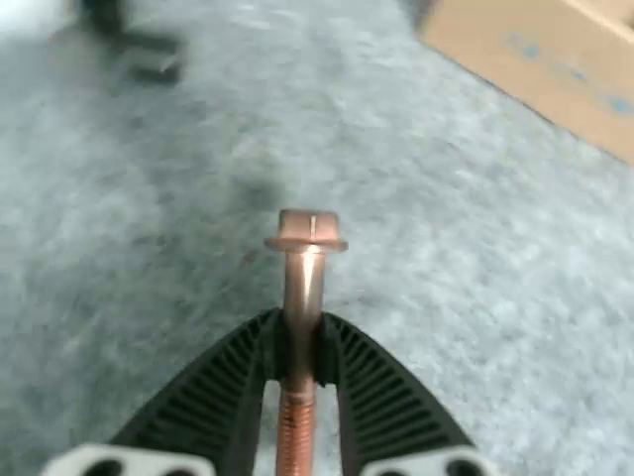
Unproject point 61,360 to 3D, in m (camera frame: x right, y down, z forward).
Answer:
(-0.083, 0.038, 0.139)

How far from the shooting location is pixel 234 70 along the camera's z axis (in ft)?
0.599

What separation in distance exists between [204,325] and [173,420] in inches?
2.69

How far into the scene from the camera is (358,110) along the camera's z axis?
7.49 inches

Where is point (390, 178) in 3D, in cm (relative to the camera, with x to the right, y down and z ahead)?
(2.5, -2.5, 18.3)

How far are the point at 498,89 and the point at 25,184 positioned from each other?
7.84 inches

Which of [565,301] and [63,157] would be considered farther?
[565,301]

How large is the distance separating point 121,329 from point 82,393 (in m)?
0.021

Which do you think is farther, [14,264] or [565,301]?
[565,301]

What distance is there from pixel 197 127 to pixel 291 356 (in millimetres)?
99

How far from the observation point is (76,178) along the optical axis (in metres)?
0.156

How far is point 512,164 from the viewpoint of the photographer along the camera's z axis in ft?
0.656

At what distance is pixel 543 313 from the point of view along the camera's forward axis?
18.0 cm

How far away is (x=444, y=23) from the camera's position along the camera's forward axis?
0.195m

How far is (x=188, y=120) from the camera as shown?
0.172 m

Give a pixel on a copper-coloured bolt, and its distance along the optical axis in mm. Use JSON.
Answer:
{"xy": [303, 274], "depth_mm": 119}

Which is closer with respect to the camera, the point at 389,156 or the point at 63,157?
the point at 63,157

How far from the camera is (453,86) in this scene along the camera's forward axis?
20.8 centimetres
